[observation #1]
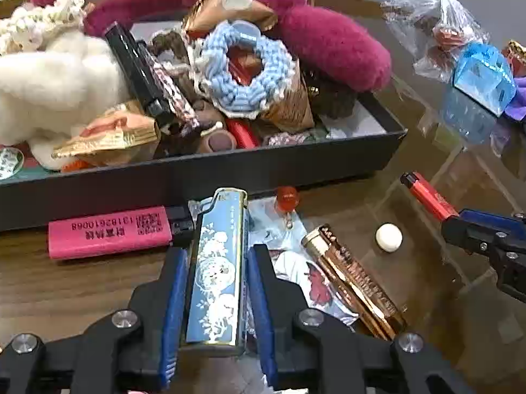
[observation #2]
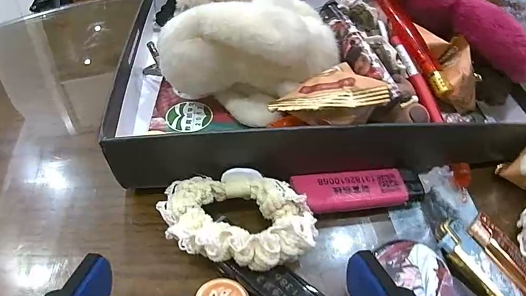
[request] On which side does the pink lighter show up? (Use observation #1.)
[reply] left
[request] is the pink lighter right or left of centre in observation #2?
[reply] right
